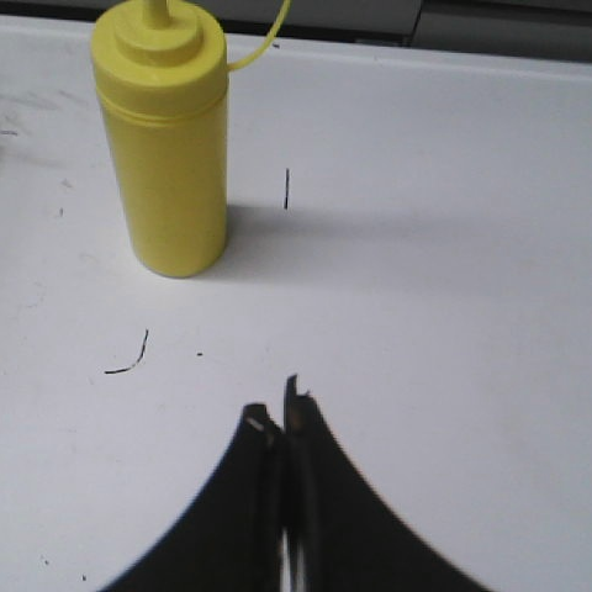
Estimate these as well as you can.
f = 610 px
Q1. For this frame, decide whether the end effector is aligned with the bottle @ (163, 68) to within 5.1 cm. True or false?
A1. false

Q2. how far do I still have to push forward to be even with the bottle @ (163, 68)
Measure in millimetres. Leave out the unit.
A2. 183

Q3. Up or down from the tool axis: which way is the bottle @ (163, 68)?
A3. up

